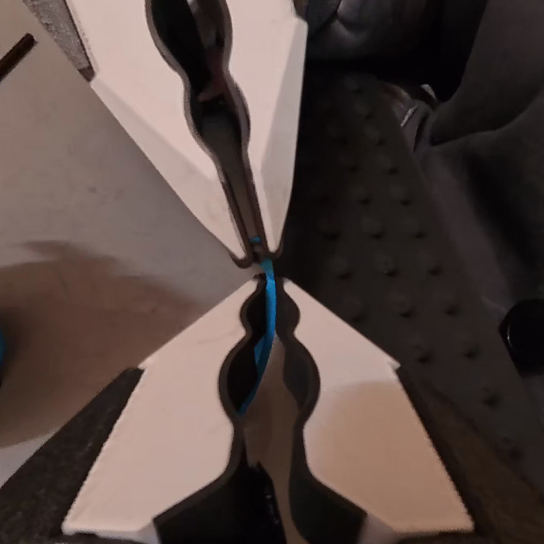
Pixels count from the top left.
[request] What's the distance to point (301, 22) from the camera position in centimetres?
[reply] 12.8 centimeters
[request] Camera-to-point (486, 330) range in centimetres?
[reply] 19.3 centimeters
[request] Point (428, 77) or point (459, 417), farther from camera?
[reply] Point (428, 77)
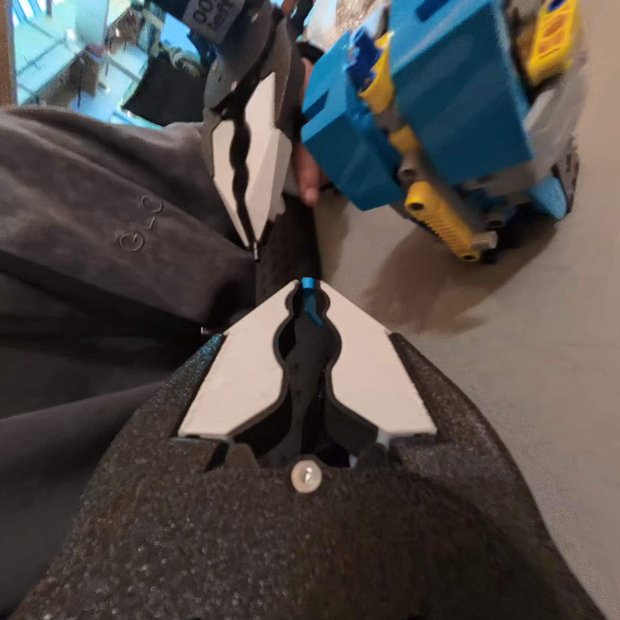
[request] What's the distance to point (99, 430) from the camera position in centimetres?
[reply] 18.6 centimeters
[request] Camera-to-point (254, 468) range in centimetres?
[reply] 5.6 centimeters
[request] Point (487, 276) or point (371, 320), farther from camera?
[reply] Point (487, 276)
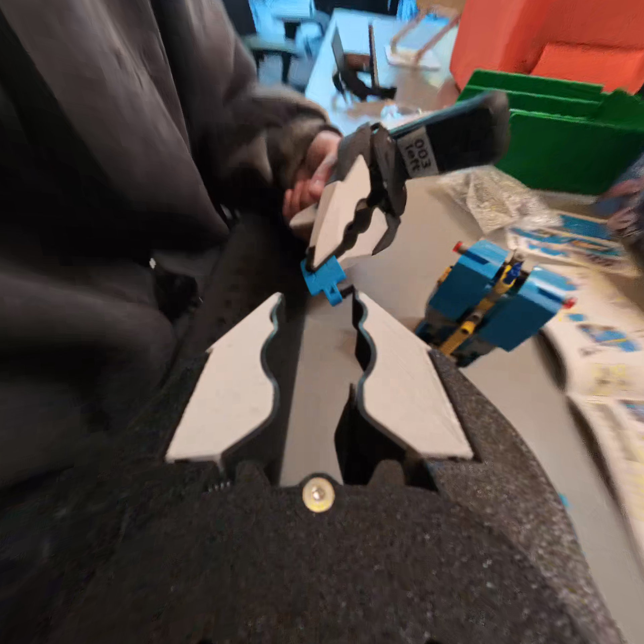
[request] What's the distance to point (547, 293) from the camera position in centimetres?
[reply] 16.5 centimeters
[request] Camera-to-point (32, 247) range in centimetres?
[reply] 14.8 centimeters
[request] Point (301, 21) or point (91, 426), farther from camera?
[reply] Point (301, 21)
